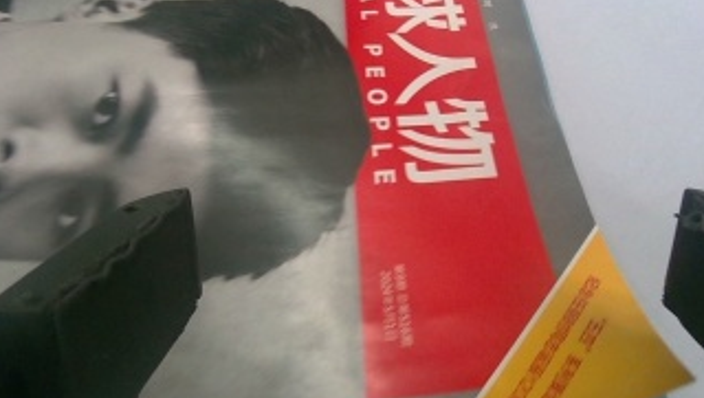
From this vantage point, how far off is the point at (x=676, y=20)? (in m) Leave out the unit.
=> 0.170
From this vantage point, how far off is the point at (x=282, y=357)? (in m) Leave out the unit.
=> 0.120
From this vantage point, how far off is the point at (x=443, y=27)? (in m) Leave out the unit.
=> 0.169
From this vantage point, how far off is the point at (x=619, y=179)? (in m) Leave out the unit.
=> 0.141
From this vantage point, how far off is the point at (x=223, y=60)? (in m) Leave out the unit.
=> 0.163
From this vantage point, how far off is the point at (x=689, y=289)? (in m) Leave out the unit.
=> 0.076
